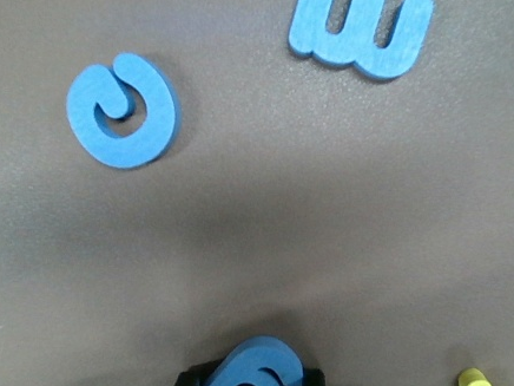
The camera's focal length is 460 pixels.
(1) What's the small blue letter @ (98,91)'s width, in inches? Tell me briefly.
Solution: For the small blue letter @ (98,91), the width is 1.3 inches.
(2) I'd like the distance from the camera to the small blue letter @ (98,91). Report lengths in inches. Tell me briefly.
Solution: The small blue letter @ (98,91) sits 5.1 inches from the camera.
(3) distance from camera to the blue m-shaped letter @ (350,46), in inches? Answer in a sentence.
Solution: The distance between the camera and the blue m-shaped letter @ (350,46) comes out to 4.9 inches.
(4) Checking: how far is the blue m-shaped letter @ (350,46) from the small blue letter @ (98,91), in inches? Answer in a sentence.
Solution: Between the blue m-shaped letter @ (350,46) and the small blue letter @ (98,91), the distance is 2.9 inches.
